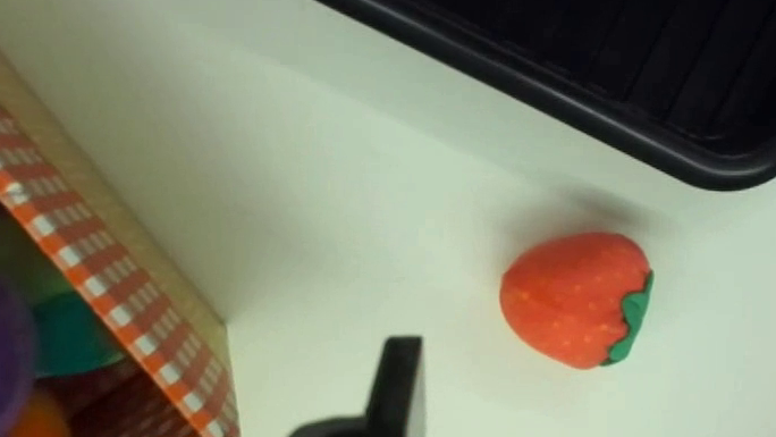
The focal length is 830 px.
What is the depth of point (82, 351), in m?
0.268
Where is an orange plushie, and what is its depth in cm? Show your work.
Location: (578, 282)
Edges: (509, 269), (642, 317)
Size in pixels = sqrt((642 - 509)^2 + (317 - 269)^2) = 141 px
True size: about 5.1 cm
Distance = focal length * true size / size in pixels = 830 * 5.1 / 141 = 30.0 cm
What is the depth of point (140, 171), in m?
0.322
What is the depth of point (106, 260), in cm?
24.9
